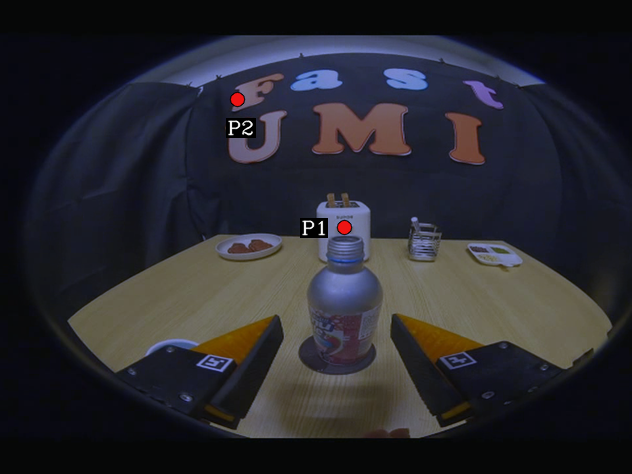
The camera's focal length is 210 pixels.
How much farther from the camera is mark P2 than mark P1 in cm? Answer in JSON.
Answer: {"result_cm": 21.8}
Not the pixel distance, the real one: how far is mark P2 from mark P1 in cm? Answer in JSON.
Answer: {"result_cm": 90.2}
